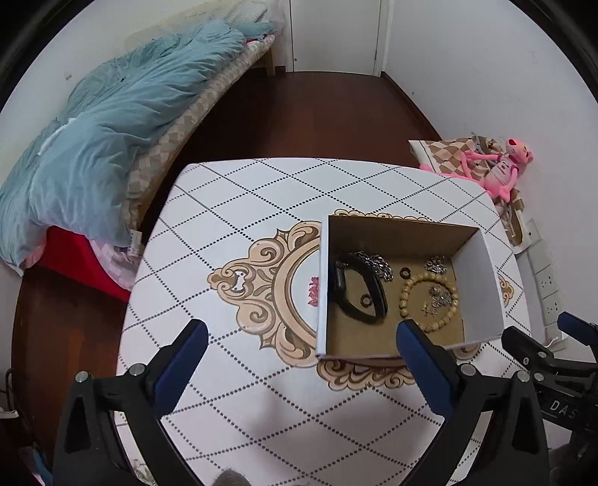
Operator: dist point x=440, y=317 to point x=438, y=240 (inches)? Format: JSON
Robot: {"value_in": 3.4}
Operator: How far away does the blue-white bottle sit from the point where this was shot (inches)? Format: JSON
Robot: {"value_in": null}
Operator: Point to the open cardboard box. Format: JSON
Robot: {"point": [482, 269]}
Operator: Estimate the true distance between point x=209, y=408 and the black wristband @ x=359, y=292. [inches] Format: JSON
Robot: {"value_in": 7.8}
